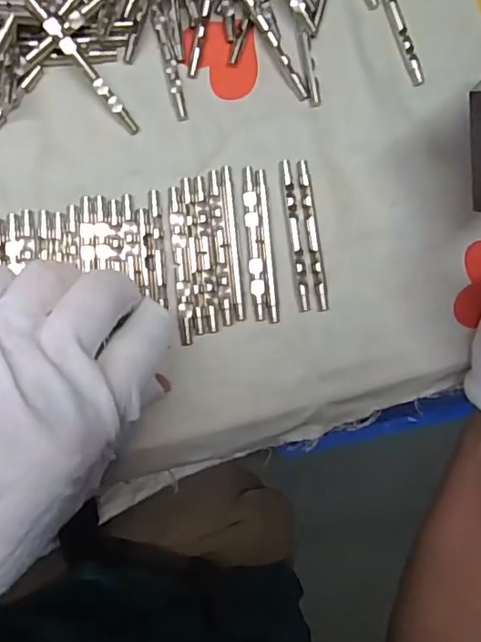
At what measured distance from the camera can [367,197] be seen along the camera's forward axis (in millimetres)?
263

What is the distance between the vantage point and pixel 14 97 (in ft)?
0.737

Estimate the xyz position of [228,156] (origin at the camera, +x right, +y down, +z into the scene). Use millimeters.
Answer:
(-6, -75, 247)

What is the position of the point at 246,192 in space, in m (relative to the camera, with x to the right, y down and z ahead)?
(0.003, -0.058, 0.249)

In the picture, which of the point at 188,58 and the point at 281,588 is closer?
the point at 188,58

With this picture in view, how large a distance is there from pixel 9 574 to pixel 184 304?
0.117 m

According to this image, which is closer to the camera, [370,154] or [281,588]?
[370,154]

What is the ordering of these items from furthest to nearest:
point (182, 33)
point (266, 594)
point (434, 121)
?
point (266, 594), point (434, 121), point (182, 33)

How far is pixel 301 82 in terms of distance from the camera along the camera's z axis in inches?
9.97

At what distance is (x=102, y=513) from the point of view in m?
0.346

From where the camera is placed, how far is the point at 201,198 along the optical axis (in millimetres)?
244

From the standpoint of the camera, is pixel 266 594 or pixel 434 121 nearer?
pixel 434 121

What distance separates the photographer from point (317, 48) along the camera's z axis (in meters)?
0.256

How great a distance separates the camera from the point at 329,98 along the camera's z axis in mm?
258

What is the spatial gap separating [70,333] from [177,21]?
153mm

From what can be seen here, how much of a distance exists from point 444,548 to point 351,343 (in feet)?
0.396

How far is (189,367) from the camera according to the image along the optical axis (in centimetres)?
24.8

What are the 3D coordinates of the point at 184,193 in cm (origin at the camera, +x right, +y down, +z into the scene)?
(-2.5, -5.7, 24.2)

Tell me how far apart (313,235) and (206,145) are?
64 mm

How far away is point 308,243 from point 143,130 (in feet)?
0.297

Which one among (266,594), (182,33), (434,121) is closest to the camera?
(182,33)

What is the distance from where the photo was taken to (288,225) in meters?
0.253

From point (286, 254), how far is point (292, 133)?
57 mm
